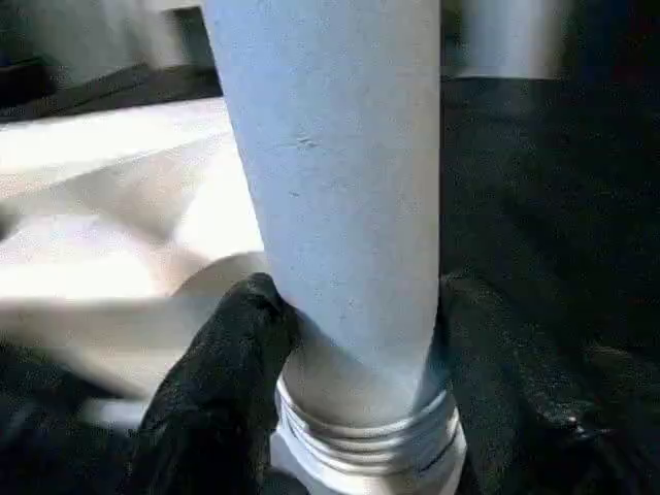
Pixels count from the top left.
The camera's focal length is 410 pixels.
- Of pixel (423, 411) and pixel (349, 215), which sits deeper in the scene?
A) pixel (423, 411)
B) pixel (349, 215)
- A) pixel (423, 411)
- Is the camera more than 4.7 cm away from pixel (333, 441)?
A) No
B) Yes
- B) Yes
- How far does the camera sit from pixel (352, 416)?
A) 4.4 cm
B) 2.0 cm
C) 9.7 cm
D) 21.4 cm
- C) 9.7 cm
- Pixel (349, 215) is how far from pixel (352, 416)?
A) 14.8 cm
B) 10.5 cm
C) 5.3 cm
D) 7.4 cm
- C) 5.3 cm
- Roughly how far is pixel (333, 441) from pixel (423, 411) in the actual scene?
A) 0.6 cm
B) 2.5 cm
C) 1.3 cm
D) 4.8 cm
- B) 2.5 cm
